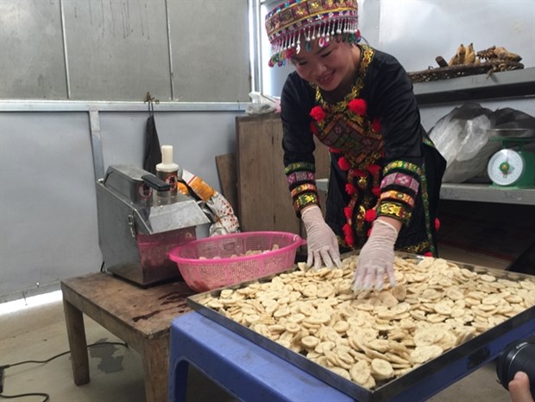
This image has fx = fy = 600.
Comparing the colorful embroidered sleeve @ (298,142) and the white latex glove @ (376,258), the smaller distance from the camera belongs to the white latex glove.
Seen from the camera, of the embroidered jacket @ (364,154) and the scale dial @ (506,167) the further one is the scale dial.
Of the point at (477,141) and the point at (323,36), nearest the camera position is the point at (323,36).
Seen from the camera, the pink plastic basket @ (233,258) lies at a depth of 1.91 m.
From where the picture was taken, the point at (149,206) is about 2.10 m away.
